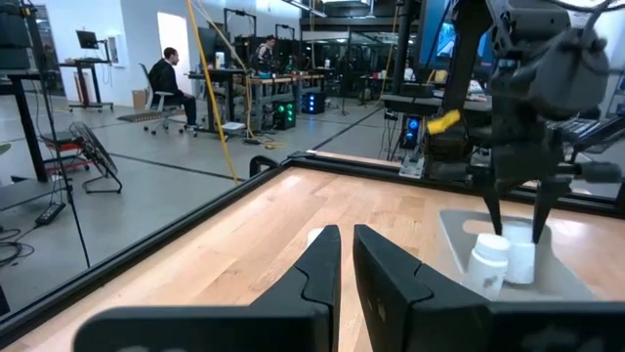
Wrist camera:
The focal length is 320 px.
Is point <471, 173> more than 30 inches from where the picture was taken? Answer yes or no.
no
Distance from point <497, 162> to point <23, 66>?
2966 millimeters
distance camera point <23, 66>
2166 millimeters
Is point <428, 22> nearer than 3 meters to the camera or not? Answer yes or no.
yes
